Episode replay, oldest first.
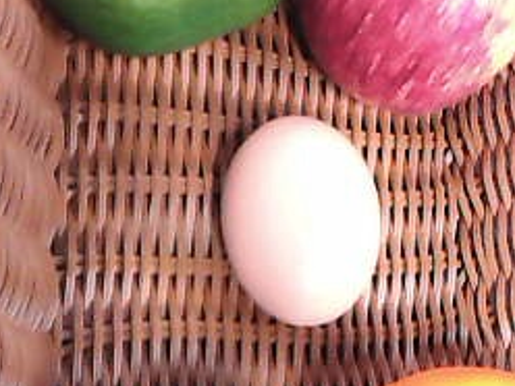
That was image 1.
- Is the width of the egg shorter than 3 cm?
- no
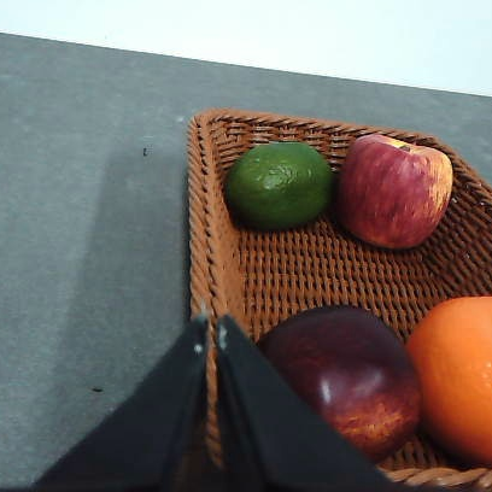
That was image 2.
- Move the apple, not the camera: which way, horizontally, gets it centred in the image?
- left
